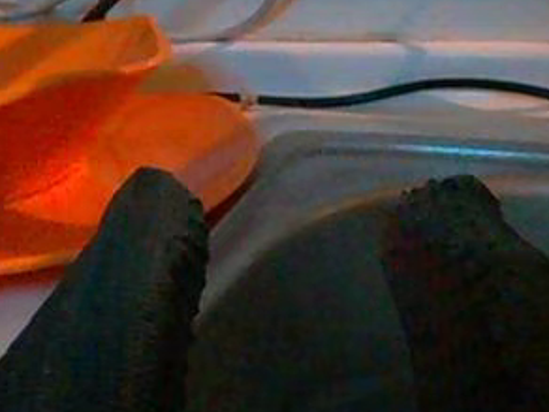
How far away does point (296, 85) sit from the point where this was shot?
44.5 cm.
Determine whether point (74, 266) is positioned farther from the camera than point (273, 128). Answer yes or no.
No.
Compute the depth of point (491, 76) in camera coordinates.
40.6 cm.
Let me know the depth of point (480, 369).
7.4 cm.
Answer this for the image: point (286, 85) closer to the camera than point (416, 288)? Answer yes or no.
No.
